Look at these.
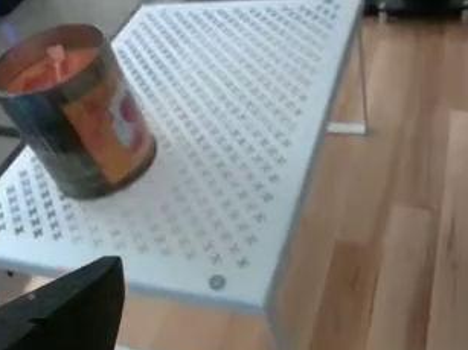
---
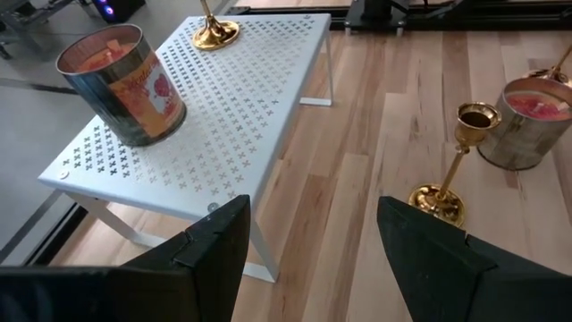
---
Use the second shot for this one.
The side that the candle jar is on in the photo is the left.
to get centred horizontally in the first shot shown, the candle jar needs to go right.
